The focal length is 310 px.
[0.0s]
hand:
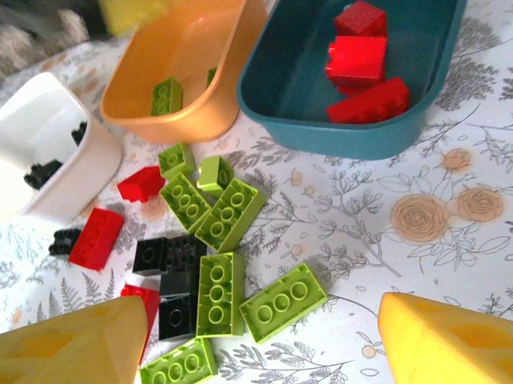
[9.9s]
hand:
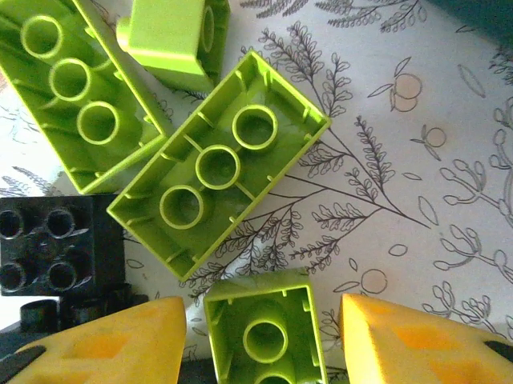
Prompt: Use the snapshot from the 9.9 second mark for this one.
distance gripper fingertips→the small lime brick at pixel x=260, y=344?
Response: About 12 mm.

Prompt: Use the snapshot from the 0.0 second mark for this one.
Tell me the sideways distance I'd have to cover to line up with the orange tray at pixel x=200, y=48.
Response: Best guess: 79 mm to the left.

